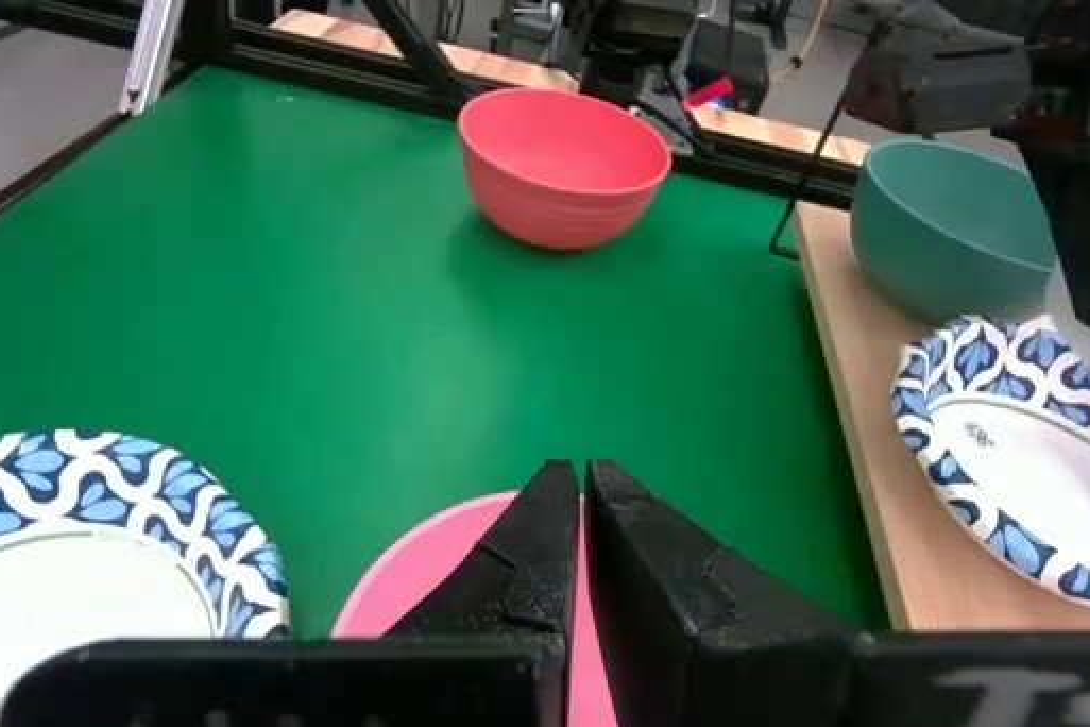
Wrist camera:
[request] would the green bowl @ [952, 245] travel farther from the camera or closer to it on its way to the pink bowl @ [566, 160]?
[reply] farther
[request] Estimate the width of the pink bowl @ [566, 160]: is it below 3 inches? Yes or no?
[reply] no
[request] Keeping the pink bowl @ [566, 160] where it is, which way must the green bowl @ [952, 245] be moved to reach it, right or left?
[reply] left
